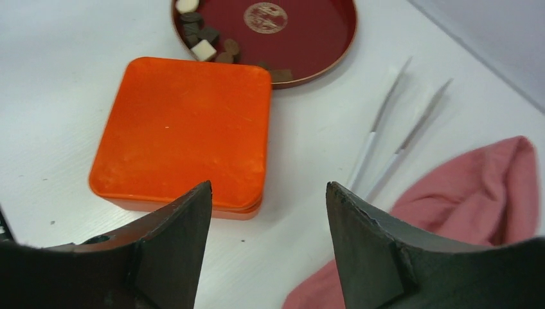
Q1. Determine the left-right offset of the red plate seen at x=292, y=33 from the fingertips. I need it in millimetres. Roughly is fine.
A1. right: 36 mm

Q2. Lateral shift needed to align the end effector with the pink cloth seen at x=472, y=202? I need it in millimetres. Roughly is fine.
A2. right: 219 mm

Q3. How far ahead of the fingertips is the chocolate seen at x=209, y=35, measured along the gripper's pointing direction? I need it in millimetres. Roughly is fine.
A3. 327 mm

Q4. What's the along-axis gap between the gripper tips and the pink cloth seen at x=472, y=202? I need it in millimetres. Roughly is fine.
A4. 68 mm

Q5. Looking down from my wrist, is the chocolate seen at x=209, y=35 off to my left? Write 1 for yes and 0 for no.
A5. 1

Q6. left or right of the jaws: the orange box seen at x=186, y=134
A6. left

